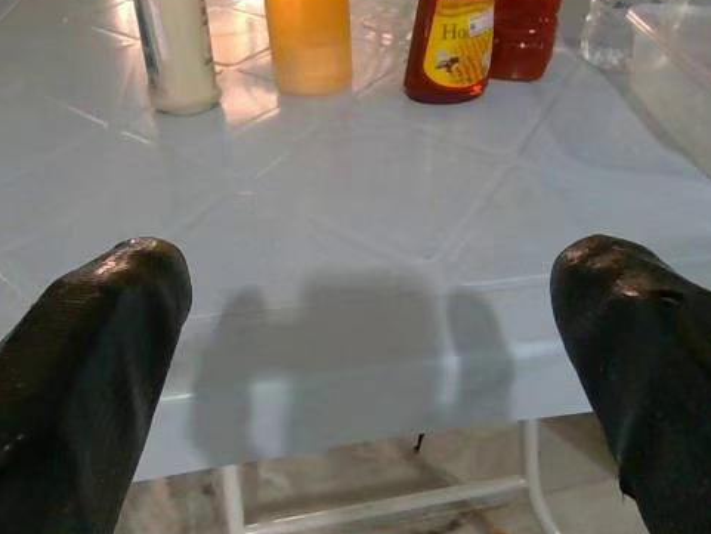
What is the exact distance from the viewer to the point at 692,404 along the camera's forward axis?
0.227ft

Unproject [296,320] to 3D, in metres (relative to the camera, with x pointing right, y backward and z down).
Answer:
(-0.022, -0.223, 0.019)

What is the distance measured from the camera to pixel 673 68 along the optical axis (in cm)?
34.4

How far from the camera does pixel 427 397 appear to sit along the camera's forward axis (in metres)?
0.213

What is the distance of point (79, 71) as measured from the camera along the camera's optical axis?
0.432 m

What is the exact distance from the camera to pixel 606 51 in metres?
0.424

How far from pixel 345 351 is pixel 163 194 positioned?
0.139 meters

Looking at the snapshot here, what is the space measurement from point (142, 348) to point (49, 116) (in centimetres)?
34.6

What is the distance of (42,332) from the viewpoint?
0.067m

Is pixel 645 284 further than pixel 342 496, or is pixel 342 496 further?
pixel 342 496

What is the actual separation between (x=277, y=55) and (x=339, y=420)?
0.262 metres

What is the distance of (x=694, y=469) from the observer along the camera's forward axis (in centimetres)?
6.9

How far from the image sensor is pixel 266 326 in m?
0.221

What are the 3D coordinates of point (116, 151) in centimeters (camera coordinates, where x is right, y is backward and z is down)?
(-13.4, -33.0, -6.5)

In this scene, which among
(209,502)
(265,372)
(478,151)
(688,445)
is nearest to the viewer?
(688,445)

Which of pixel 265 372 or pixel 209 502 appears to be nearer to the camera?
pixel 265 372

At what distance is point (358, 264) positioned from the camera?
9.83 inches

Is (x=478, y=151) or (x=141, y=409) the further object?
(x=478, y=151)

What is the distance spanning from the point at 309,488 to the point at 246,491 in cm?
9.9

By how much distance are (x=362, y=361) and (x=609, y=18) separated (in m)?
0.338

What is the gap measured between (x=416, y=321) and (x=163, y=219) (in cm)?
12.9

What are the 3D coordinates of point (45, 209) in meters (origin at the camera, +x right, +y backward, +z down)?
(-0.149, -0.283, -0.028)

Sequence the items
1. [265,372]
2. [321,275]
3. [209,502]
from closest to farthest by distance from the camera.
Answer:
[265,372] < [321,275] < [209,502]
